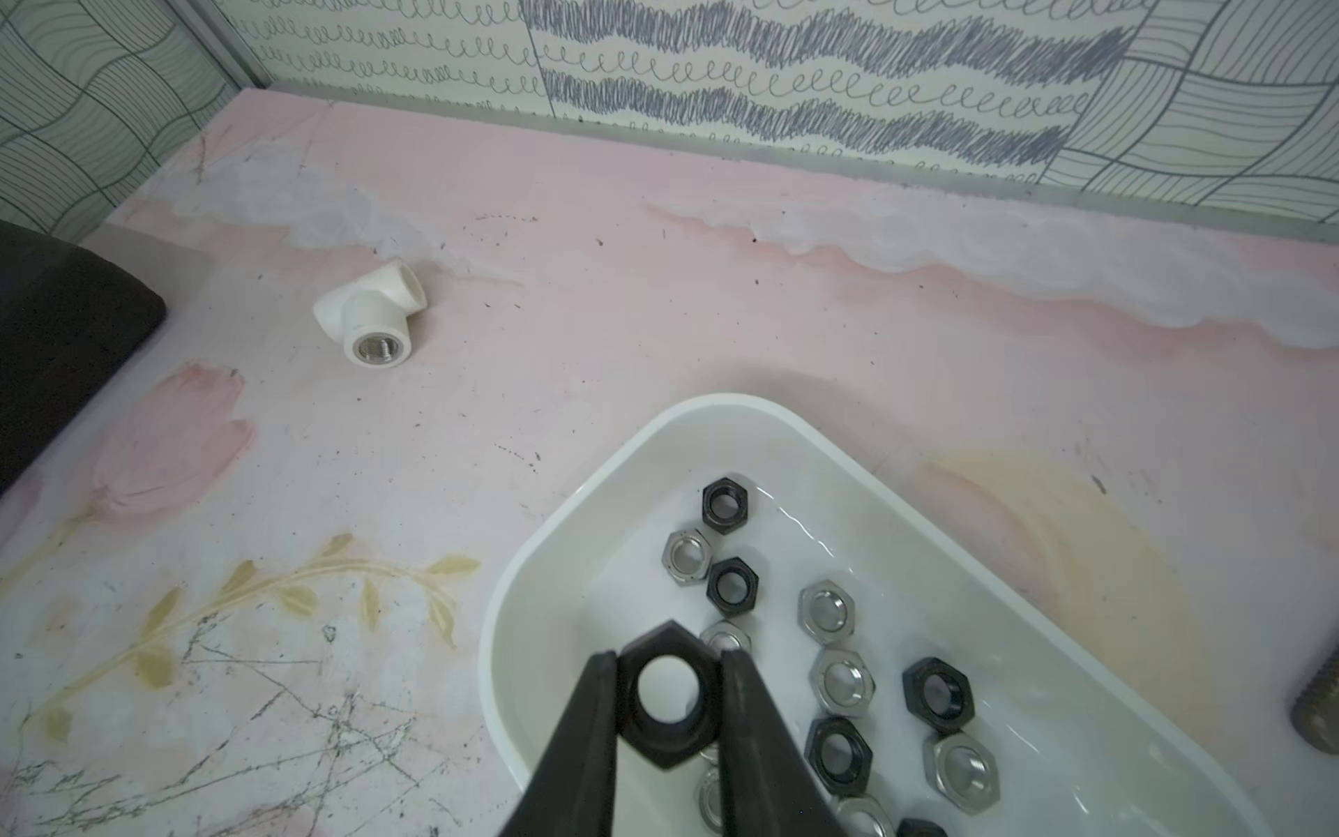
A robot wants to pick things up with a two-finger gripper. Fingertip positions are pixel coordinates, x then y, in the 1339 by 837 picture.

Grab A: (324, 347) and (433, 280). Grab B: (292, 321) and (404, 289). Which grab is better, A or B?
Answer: A

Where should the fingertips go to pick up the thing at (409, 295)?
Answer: [[321, 353], [440, 306]]

